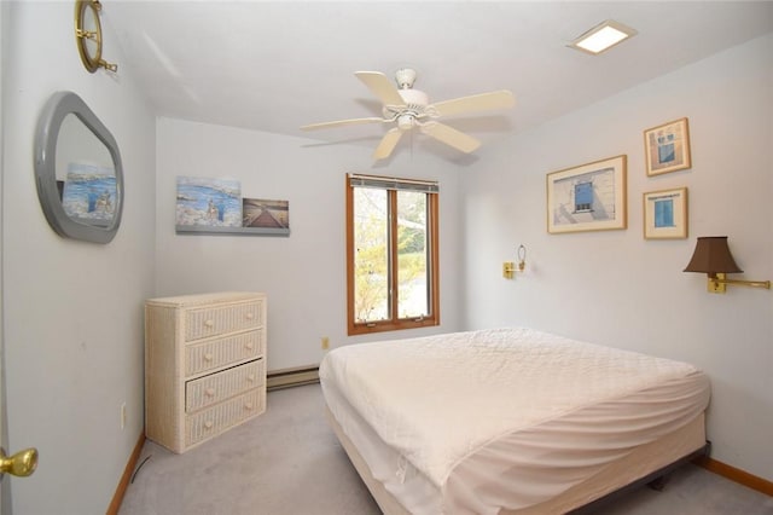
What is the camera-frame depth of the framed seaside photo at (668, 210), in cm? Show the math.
Edges: (665, 189), (665, 239)
Real size parallel to the image plane ≈ 32.6 cm
Apparent size = 239 − 189 = 50 px
Focal length ≈ 340 px
Distance = focal length × real size / apparent size = 340 × 32.6 / 50 = 221.7 cm
